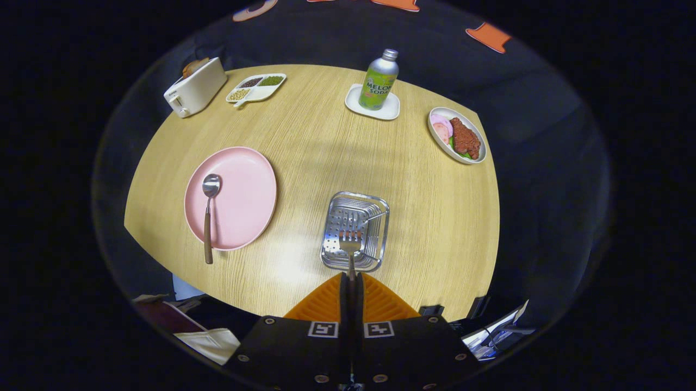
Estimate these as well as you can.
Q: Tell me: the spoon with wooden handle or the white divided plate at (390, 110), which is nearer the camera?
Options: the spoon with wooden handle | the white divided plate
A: the spoon with wooden handle
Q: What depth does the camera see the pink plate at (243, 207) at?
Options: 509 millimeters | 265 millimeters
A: 265 millimeters
